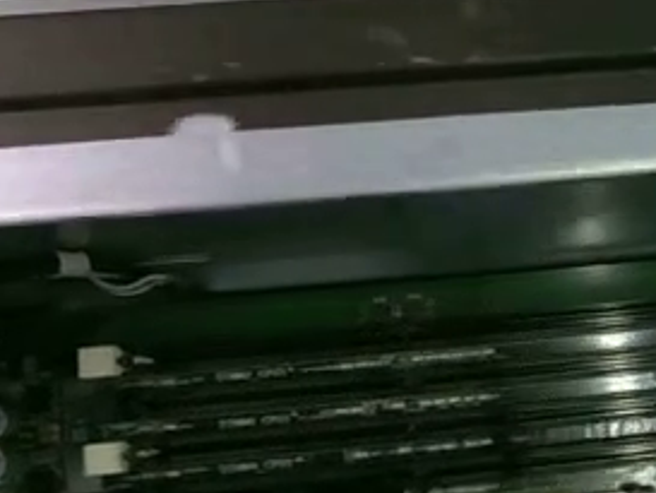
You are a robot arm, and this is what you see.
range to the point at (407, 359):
22.9 centimetres
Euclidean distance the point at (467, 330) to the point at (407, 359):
1.6 centimetres
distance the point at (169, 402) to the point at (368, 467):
4.8 centimetres
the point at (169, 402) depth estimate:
22.1 centimetres
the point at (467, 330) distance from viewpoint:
23.1 centimetres
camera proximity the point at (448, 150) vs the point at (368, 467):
the point at (448, 150)
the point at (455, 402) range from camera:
22.8 centimetres
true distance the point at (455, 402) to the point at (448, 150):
15.2 centimetres
